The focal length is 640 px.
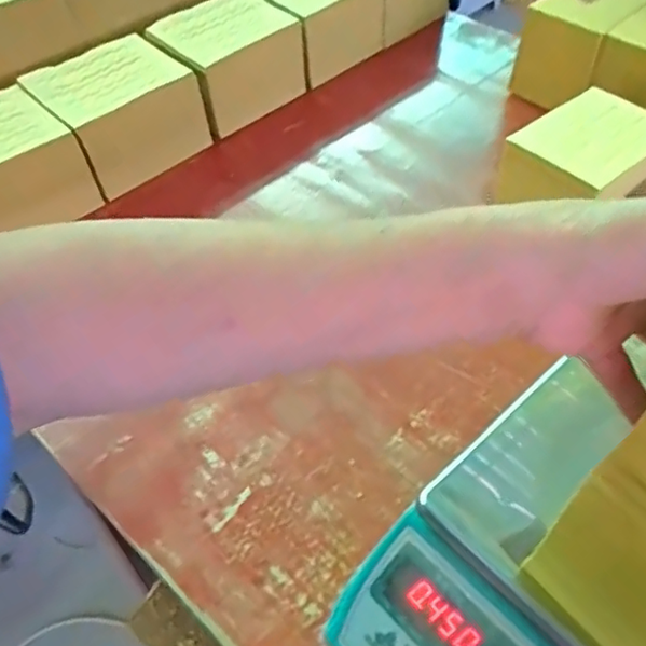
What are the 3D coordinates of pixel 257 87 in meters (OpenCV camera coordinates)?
(-0.086, -0.308, 0.841)

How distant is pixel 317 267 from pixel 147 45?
26.26 inches

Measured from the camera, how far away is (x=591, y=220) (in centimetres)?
23.7

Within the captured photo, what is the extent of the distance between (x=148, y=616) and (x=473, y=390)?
0.676m

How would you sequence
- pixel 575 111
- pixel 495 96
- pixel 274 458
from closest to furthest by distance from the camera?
pixel 274 458
pixel 575 111
pixel 495 96

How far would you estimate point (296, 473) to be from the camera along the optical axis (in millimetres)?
536

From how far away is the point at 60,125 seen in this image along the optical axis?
26.75 inches

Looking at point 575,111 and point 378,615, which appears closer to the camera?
point 378,615

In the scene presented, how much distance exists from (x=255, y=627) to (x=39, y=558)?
1.056 meters

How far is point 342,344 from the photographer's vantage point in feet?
0.865

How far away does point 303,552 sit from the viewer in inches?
19.44

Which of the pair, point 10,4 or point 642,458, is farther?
point 10,4

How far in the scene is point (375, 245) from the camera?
0.813 ft

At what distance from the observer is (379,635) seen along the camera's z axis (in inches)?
16.09

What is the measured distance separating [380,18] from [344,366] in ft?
1.953

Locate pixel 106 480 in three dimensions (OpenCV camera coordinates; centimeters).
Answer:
(-18.2, 13.2, 54.3)

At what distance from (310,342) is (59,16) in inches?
32.15

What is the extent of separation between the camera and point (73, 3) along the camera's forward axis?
881 millimetres

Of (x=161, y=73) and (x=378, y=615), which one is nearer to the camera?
(x=378, y=615)

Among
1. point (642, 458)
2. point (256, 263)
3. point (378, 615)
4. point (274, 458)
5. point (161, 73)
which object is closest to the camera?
point (256, 263)

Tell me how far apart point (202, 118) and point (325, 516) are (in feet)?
1.706

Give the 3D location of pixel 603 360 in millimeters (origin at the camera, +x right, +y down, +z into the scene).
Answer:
(134, 18, 307)

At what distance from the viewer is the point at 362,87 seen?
3.116 feet
